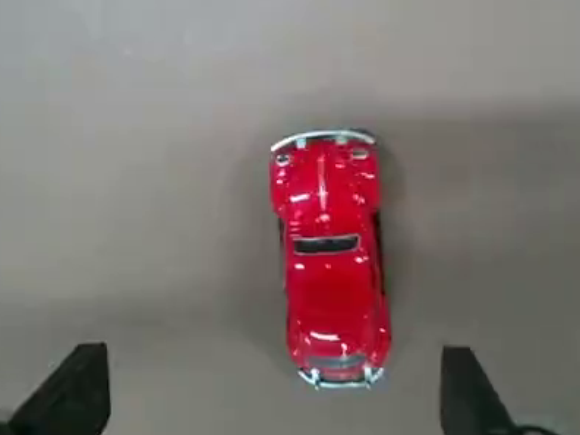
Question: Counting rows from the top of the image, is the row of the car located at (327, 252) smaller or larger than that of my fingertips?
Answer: smaller

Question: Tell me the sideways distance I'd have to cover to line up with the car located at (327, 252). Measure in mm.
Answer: 14 mm to the right

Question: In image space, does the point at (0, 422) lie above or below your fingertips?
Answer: below

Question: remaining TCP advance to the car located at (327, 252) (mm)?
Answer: 76 mm

